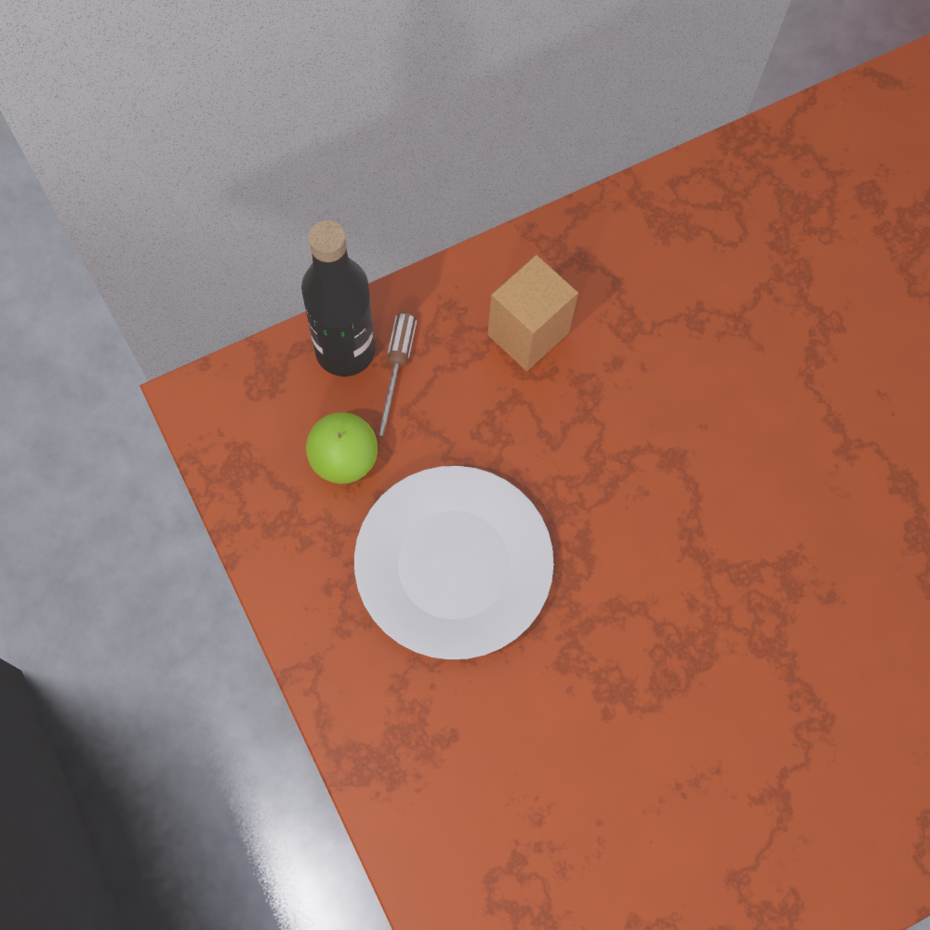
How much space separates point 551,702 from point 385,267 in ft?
3.565

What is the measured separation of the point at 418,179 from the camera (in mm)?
1919

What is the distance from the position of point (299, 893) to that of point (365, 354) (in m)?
0.937

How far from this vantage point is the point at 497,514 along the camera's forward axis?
4.096ft

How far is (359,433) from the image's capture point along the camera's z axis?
121.9cm

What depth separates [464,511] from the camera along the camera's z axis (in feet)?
4.111

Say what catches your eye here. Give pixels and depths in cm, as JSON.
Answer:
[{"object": "bottle", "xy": [338, 304], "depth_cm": 115.6}, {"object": "box", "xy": [531, 312], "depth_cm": 122.3}]

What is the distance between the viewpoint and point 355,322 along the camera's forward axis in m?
1.192

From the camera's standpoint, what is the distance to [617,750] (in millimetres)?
1189

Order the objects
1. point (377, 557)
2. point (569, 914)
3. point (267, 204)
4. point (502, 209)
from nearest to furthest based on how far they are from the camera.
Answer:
point (569, 914) < point (377, 557) < point (267, 204) < point (502, 209)

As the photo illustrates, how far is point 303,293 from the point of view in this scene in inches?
46.10

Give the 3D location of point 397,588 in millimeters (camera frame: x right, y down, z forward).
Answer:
(-63, 115, 1226)

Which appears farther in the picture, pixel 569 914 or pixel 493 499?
pixel 493 499

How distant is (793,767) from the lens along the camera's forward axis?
1.187 metres

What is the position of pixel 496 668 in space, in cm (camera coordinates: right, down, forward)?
(2.9, 18.7, 121.0)

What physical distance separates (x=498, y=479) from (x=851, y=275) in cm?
42.9

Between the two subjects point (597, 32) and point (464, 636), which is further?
point (597, 32)

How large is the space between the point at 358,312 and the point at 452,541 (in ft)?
0.767
